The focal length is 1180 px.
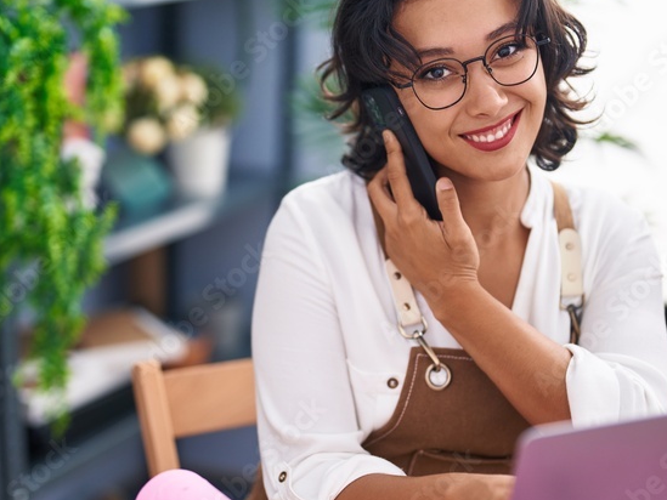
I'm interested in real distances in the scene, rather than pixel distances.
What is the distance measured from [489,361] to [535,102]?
31 cm

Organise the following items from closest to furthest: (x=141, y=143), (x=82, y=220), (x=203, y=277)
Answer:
(x=82, y=220), (x=141, y=143), (x=203, y=277)

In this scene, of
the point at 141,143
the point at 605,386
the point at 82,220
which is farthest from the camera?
the point at 141,143

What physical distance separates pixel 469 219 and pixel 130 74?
53.4 inches

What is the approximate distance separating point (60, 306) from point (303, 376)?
0.95 meters

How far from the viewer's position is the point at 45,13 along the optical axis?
203cm

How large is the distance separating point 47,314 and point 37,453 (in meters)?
0.33

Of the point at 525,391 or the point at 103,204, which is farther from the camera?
the point at 103,204

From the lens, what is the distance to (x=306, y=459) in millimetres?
1305

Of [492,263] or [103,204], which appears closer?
[492,263]

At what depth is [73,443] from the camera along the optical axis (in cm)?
241

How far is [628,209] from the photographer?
1.51m

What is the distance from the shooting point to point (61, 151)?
221cm

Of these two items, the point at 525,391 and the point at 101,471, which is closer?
the point at 525,391

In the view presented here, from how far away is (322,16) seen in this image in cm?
259

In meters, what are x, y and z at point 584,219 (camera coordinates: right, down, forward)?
(0.32, -0.04, 1.51)

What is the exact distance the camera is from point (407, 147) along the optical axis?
1.42m

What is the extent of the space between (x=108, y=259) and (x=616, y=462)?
69.8 inches

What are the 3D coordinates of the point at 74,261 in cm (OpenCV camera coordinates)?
(-47, 2, 216)

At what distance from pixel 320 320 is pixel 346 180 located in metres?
0.22

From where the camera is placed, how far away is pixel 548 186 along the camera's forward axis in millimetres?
1527

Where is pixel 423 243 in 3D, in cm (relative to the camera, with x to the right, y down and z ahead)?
(10, -1, 137)

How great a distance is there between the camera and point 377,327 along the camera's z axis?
4.61ft
